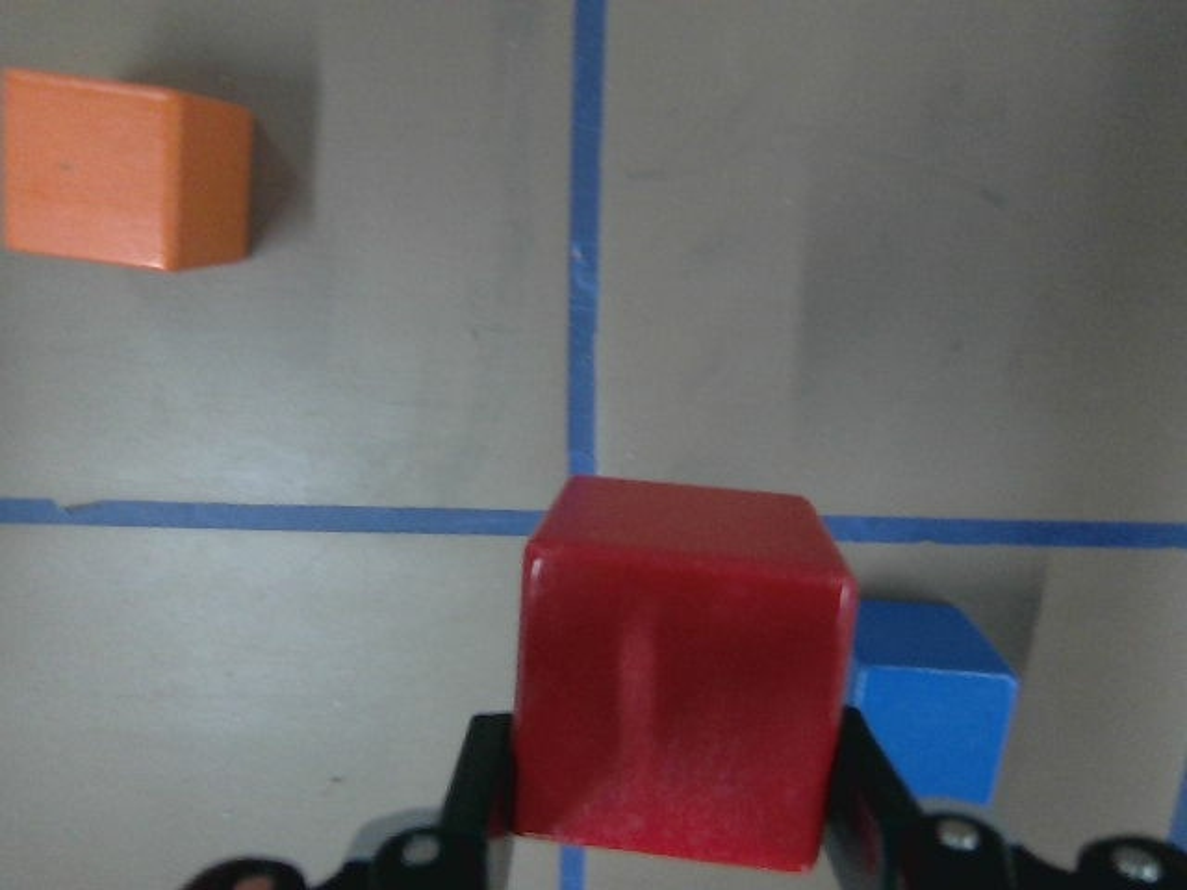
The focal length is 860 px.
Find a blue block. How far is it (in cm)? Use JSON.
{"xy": [933, 690], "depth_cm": 26.8}
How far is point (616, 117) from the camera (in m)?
0.27
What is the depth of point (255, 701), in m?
0.33
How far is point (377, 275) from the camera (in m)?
0.29
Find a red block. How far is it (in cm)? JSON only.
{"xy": [687, 622], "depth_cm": 12.6}
